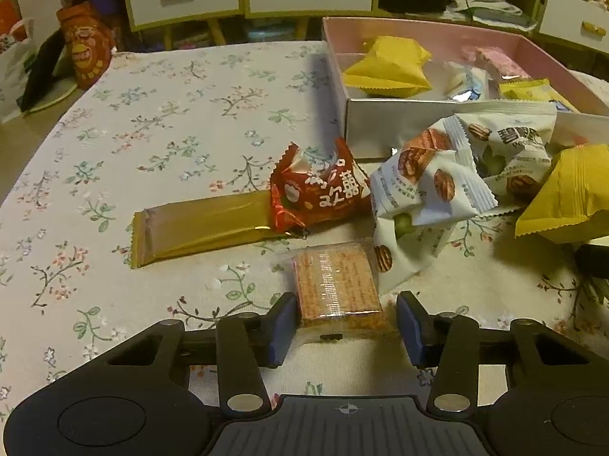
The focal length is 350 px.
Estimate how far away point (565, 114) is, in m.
0.226
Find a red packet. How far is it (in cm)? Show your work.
Pixel: (308, 197)
Endpoints: (271, 190), (363, 173)
Size in pixels = √((363 − 271)² + (190 − 173)²) = 94 px
Physical size ≈ 5.3 cm
Depth = focal length × physical size / size in pixels = 350 × 5.3 / 94 = 19.7 cm
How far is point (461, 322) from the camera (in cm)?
9.6
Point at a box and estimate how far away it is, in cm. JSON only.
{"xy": [376, 124], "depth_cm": 21.9}
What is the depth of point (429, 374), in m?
0.145
